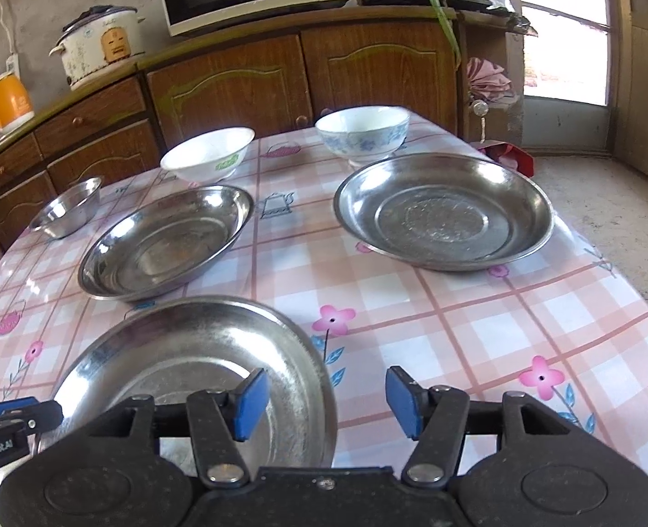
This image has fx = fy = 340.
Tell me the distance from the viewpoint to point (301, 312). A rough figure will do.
~0.25 m.
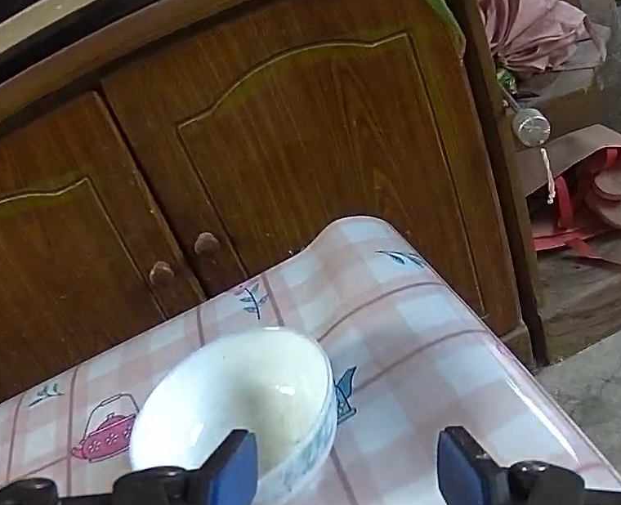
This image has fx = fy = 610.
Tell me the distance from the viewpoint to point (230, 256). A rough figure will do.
~0.69 m.
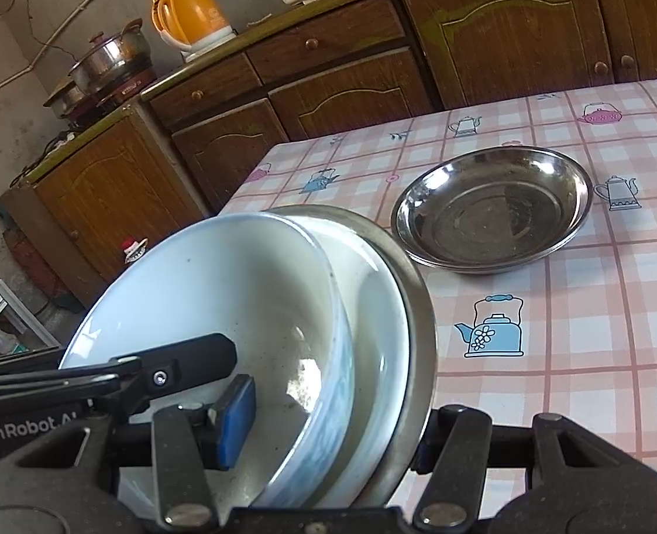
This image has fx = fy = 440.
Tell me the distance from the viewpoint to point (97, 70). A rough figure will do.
~1.11 m.
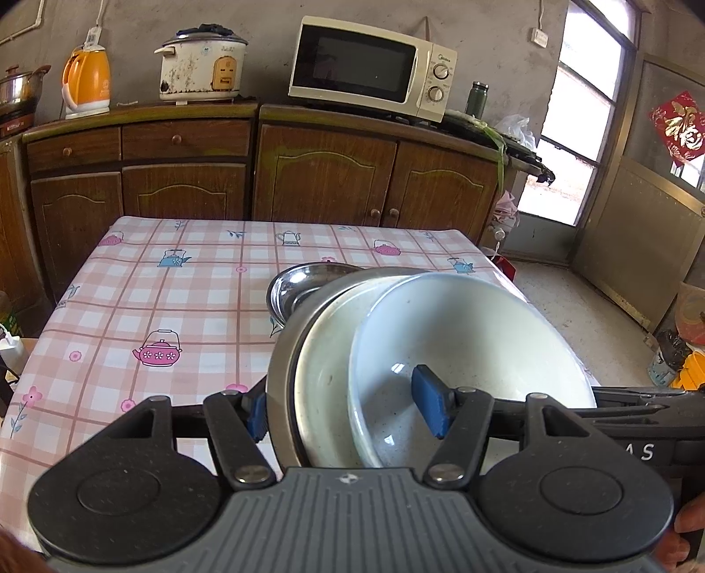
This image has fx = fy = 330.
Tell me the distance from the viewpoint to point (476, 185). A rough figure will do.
~0.90 m.
